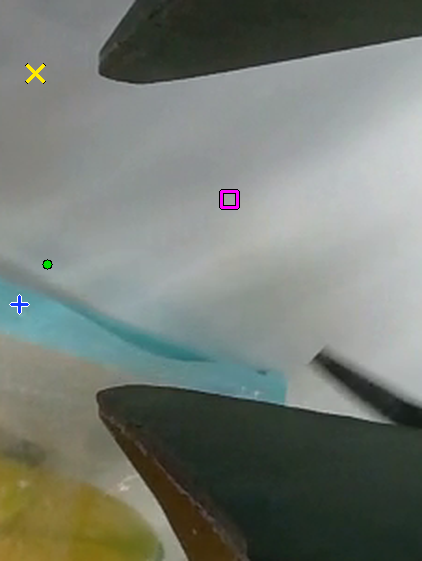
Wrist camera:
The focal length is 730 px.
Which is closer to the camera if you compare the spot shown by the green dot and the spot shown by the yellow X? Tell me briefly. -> the spot shown by the yellow X
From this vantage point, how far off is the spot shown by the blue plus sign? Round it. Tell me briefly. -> 21 cm or so.
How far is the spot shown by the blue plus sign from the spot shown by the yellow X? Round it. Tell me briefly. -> I'd say 7 cm.
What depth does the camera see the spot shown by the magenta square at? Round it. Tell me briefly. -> I'd say 22 cm.
